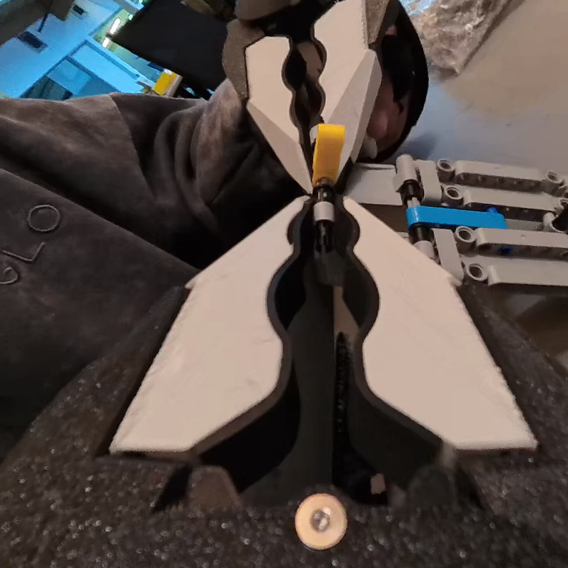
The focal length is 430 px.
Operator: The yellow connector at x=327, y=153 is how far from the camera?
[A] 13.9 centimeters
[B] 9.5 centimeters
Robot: A
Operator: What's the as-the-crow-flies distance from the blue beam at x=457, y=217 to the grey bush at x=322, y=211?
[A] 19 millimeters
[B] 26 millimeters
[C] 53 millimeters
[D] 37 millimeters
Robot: C
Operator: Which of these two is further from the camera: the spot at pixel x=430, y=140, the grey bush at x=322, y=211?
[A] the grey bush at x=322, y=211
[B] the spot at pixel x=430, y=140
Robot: B
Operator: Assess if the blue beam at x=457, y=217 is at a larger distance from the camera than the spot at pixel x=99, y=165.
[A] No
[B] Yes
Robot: A
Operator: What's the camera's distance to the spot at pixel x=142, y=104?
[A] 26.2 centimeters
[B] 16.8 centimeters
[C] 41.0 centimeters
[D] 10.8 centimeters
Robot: C
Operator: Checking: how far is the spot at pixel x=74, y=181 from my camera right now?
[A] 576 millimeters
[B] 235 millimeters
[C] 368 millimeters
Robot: C
